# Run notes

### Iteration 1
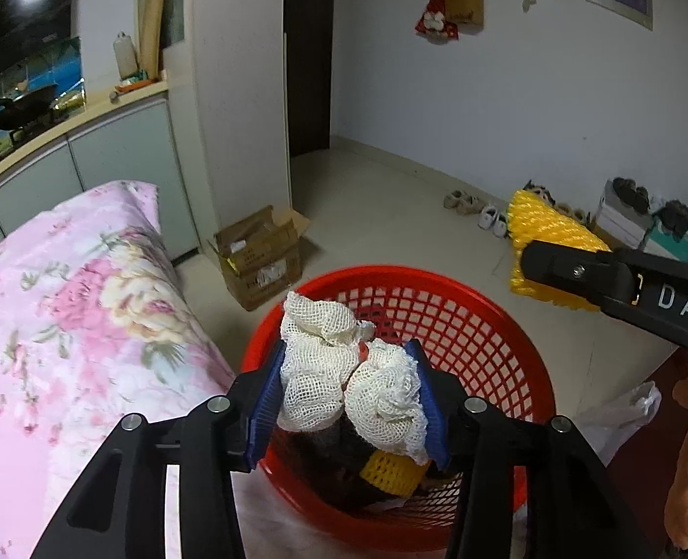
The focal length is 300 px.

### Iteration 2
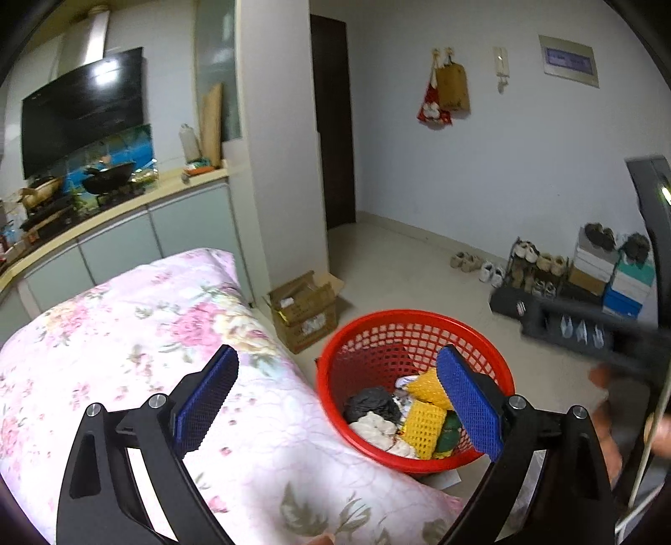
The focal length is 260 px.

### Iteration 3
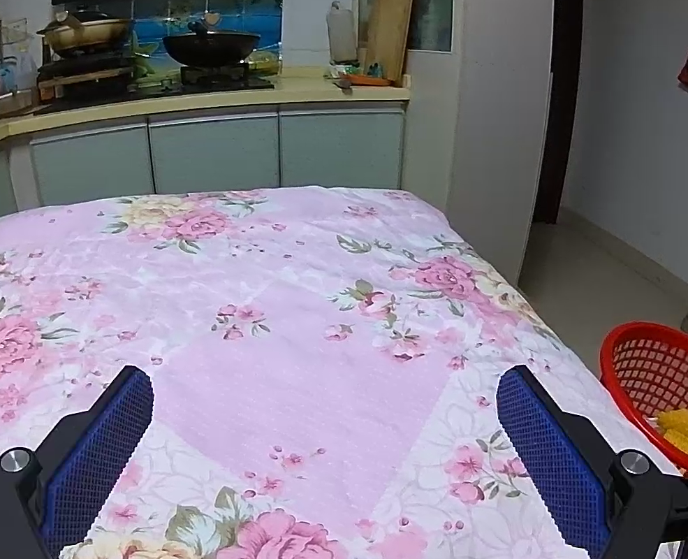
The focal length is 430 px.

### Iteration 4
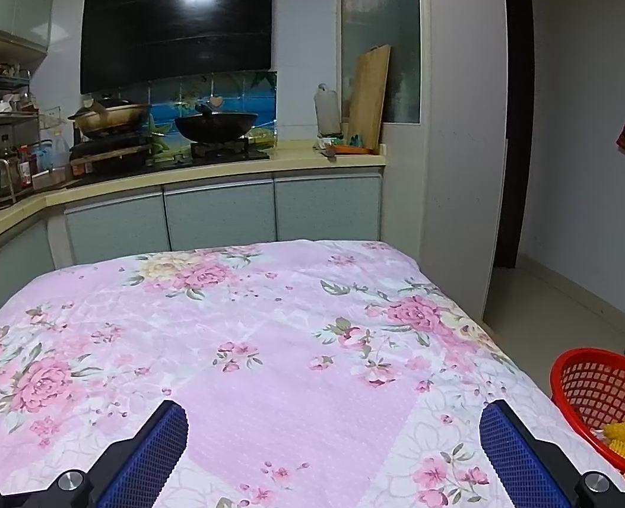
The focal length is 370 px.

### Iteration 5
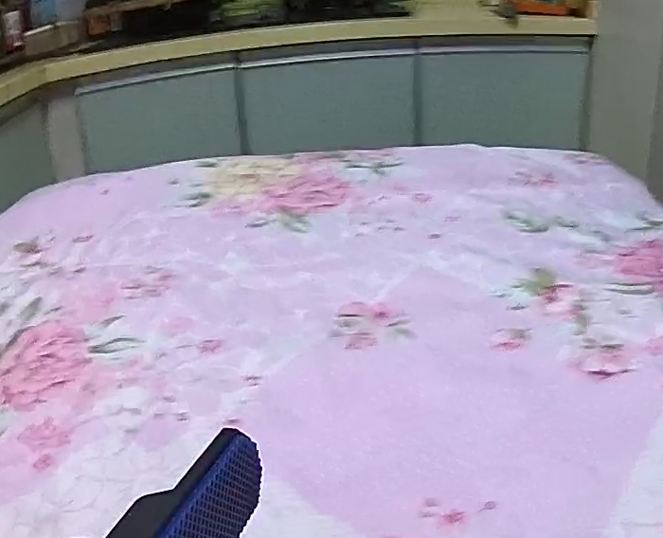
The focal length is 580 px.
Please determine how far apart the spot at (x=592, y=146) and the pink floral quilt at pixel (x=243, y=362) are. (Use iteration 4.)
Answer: 2218 millimetres
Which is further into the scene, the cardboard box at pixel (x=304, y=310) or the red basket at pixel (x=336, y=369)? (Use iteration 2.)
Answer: the cardboard box
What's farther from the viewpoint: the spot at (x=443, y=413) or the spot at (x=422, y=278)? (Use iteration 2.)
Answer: the spot at (x=422, y=278)
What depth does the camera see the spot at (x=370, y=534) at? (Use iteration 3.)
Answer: 188 millimetres
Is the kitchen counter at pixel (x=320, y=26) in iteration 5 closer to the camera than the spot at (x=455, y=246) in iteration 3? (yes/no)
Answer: no
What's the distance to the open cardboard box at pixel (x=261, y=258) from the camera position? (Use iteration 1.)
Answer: 960 millimetres
